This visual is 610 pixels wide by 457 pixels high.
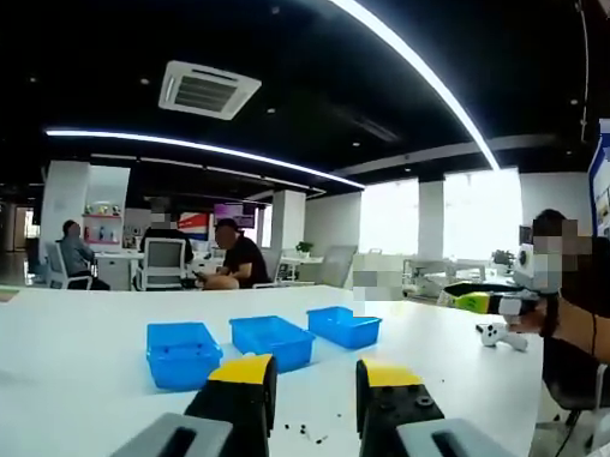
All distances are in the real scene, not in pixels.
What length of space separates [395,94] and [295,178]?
3.191 metres

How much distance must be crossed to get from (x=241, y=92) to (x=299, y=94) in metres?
0.707

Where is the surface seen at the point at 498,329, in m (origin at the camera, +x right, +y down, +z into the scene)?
(0.474, 0.237, 0.448)

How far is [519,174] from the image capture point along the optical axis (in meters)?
3.357

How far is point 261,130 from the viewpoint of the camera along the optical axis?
349.2 cm

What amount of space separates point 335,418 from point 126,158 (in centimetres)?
538.0

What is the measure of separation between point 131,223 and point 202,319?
494.3 cm

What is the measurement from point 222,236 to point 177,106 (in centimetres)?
158.1

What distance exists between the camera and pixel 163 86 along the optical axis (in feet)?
6.297

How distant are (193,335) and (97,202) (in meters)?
3.837

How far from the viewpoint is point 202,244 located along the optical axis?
16.227 ft

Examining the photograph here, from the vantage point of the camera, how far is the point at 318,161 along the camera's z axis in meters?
4.812

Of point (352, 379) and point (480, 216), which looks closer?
point (352, 379)

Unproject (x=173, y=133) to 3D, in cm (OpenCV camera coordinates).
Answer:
(-200.0, -147.5, 331.2)

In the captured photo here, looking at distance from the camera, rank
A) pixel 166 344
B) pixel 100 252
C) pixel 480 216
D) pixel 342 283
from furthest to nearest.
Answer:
pixel 480 216, pixel 100 252, pixel 342 283, pixel 166 344

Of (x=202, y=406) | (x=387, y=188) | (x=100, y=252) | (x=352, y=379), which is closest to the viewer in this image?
(x=202, y=406)

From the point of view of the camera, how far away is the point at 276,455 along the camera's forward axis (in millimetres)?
185

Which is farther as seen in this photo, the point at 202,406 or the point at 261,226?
the point at 261,226

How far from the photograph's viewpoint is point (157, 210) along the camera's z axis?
476.5cm

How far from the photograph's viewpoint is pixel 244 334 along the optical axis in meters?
0.444

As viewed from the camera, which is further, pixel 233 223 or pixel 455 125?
pixel 455 125

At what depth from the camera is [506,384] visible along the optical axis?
0.269 m

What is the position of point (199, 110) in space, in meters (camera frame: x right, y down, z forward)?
(-1.193, -1.357, 2.496)
